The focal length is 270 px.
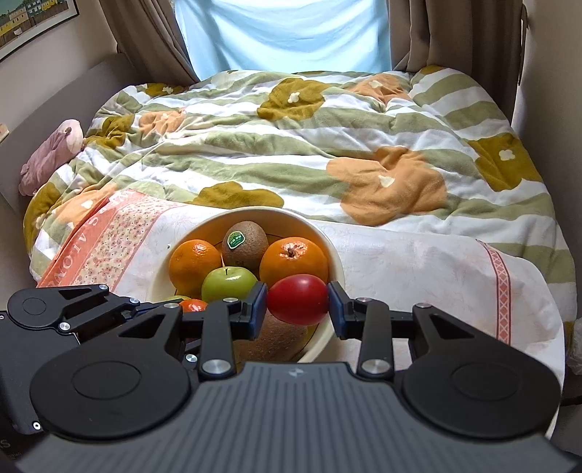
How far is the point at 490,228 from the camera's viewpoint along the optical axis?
43.8cm

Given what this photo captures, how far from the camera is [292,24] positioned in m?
1.112

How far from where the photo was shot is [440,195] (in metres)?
0.528

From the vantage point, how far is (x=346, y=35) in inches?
42.88

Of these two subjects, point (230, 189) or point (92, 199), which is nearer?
point (230, 189)

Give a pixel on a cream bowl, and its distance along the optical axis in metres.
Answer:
[331,255], 0.245 metres

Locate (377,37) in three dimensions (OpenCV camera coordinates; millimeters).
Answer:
(402, -916, 1048)

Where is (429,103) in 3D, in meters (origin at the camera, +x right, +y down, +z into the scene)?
(0.472, -0.426, 0.798)

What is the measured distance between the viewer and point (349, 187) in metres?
0.584

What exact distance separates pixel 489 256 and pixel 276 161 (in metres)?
0.551

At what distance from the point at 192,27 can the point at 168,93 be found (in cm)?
44.6

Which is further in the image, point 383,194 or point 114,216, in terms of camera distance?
point 383,194

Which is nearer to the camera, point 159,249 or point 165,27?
point 159,249

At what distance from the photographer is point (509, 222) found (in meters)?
0.423

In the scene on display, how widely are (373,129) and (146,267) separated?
2.049 ft

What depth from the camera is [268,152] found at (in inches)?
29.45

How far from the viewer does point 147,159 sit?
2.900ft

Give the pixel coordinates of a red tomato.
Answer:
(297, 299)

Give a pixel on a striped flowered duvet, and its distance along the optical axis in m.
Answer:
[309, 146], 0.726 m

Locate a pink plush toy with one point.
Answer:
(51, 153)

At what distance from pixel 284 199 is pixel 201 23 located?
134.8cm
